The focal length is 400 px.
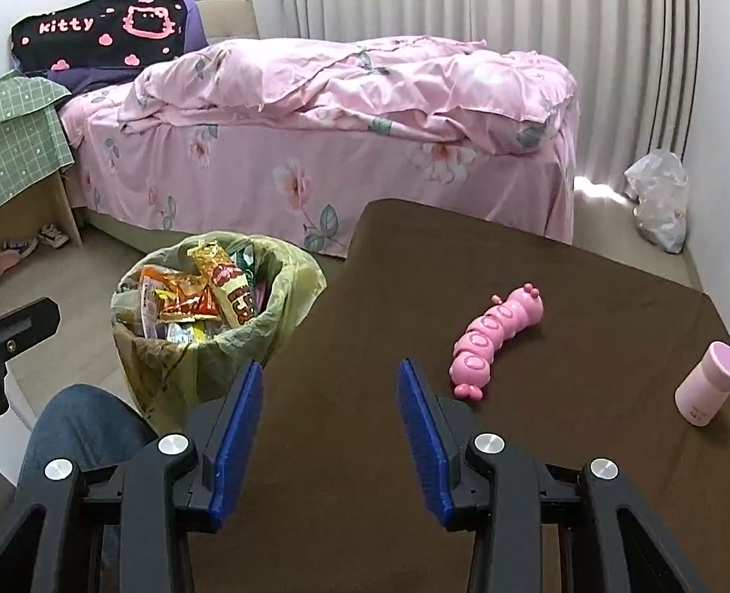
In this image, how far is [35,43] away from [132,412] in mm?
1871

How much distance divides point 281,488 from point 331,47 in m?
0.892

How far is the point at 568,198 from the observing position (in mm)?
619

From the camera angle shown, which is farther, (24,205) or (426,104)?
(24,205)

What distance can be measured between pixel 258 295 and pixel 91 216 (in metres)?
1.520

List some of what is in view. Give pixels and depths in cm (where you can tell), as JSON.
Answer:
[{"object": "yellow-green bag", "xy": [214, 327]}, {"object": "pink cup", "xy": [709, 381]}, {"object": "brown table", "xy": [351, 491], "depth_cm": 22.6}, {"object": "pink caterpillar toy", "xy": [497, 340], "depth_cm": 31.9}]

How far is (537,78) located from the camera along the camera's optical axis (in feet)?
2.335

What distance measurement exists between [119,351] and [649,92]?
243.0 cm

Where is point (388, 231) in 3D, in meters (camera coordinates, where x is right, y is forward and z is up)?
(0.029, 0.481, 0.079)

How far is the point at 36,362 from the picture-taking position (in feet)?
3.016

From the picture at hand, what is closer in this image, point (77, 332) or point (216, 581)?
point (216, 581)

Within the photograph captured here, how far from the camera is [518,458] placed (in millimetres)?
76

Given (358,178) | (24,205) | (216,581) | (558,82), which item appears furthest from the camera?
(24,205)

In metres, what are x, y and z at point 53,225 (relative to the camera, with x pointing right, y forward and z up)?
(-1.516, 1.487, 0.324)

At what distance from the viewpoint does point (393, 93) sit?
1.970 feet

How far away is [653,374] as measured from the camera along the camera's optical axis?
1.049ft

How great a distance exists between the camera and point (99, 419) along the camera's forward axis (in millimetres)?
312

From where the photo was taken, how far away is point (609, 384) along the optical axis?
0.310 meters
